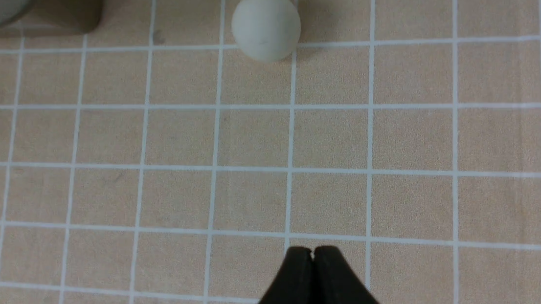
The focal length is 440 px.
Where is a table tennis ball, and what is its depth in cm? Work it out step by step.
Location: (265, 20)
Opposite edges: (232, 16), (299, 35)
Span in the image = √((299 − 232)² + (35 − 16)²) = 70 px
Actual span ≈ 3.9 cm
Distance from the camera = focal length × actual span ÷ span in the image = 440 × 3.9 ÷ 70 = 24.5 cm
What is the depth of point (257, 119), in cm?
27.6
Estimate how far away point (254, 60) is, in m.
0.28
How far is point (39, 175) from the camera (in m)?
0.29
